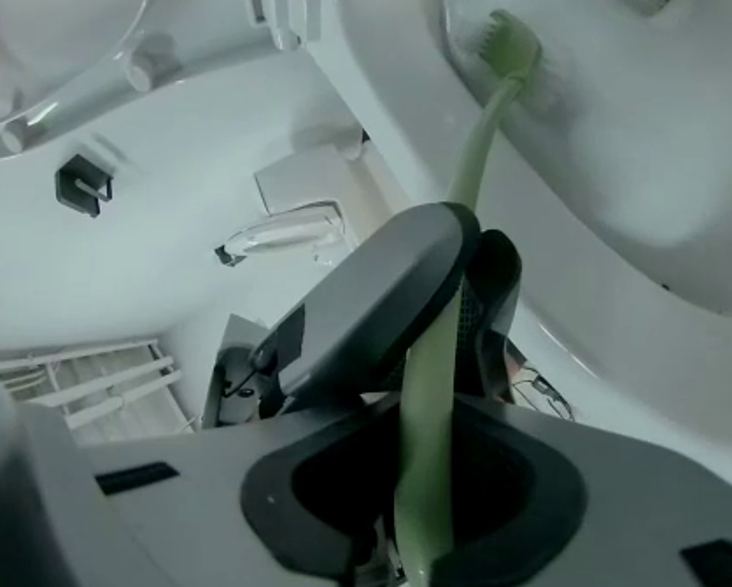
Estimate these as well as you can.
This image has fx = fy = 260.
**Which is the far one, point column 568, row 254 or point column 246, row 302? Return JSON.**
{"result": "point column 246, row 302"}

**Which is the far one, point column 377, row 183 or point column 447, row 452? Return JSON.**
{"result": "point column 377, row 183"}

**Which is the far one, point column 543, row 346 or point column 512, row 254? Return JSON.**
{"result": "point column 543, row 346"}

